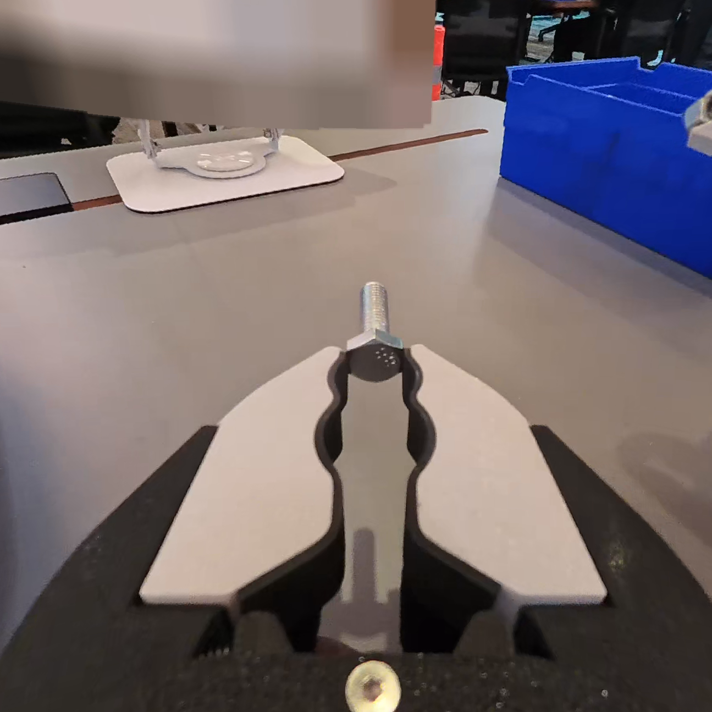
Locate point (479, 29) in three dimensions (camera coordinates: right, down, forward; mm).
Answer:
(686, -1792, 2547)

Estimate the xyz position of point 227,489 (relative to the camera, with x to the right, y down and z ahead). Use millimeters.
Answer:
(-23, 24, 79)

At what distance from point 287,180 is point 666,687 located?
0.500 meters

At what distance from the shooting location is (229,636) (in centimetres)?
6.2

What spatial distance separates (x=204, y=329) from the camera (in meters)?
0.298

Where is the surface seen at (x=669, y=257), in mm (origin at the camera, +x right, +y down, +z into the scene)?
(271, -84, 375)

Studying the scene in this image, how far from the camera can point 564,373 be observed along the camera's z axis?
0.873 ft

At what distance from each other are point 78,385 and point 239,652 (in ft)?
0.817

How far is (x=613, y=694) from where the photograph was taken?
4.5cm

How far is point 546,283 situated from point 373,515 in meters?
0.243

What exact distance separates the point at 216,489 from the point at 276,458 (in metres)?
0.012

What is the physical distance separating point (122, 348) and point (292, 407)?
224 millimetres

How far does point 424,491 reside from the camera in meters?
0.077

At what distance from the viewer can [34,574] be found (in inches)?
6.95

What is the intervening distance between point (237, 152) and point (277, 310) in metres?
0.294

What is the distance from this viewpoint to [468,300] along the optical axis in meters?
0.326

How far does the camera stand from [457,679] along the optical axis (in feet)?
0.155

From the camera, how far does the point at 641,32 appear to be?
295.8 centimetres
